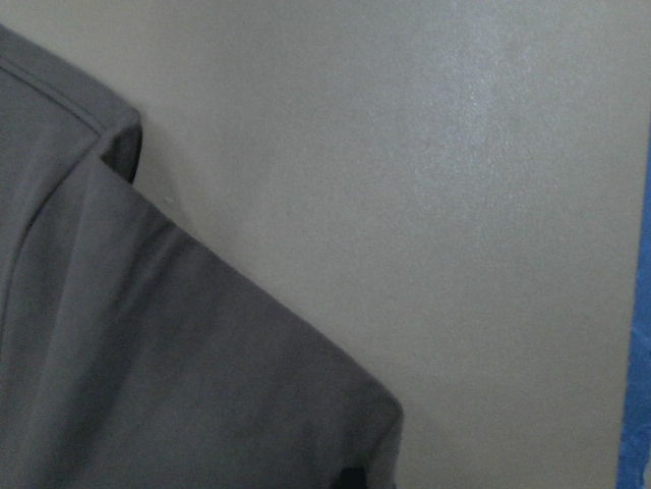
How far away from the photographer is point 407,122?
0.588 feet

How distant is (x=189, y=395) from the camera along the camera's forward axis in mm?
169

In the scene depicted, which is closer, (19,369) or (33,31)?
(19,369)

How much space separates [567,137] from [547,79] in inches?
0.92

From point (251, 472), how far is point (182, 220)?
94mm

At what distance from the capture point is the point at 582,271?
0.549ft

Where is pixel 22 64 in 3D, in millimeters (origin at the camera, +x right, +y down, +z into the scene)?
(-125, -73, 192)

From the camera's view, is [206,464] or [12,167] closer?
[206,464]

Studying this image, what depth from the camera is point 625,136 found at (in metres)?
0.173

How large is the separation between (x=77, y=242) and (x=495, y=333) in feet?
0.519

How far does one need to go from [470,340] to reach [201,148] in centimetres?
12.3

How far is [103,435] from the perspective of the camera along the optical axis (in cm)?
16.9

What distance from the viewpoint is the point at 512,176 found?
17.4 centimetres

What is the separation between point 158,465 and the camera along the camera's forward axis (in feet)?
0.547

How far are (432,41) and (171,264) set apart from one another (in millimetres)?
132

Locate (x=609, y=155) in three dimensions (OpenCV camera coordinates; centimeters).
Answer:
(10.4, -3.2, 17.3)

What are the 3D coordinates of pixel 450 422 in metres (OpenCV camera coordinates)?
(0.043, 0.062, 0.163)

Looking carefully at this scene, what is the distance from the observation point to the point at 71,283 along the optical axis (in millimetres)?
176

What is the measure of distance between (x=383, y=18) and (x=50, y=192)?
145 mm

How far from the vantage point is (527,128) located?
0.176m

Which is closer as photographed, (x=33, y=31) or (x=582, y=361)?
(x=582, y=361)
